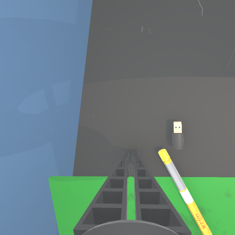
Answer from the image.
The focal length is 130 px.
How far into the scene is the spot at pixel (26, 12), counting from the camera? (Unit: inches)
The distance between the lens and the spot at pixel (26, 12) is 11.7 inches.
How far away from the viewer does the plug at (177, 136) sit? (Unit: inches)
As far as I can tell, the plug at (177, 136) is 5.4 inches from the camera.
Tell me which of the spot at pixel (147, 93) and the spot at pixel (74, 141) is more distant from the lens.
Between the spot at pixel (147, 93) and the spot at pixel (74, 141), the more distant from the lens is the spot at pixel (74, 141).
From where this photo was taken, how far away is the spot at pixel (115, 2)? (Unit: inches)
Along the camera's viewing axis, the spot at pixel (115, 2) is 6.3 inches out.
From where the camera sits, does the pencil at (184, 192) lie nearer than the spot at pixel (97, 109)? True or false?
True.
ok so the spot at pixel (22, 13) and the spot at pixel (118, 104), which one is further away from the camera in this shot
Of the spot at pixel (22, 13) and the spot at pixel (118, 104), the more distant from the viewpoint is the spot at pixel (22, 13).
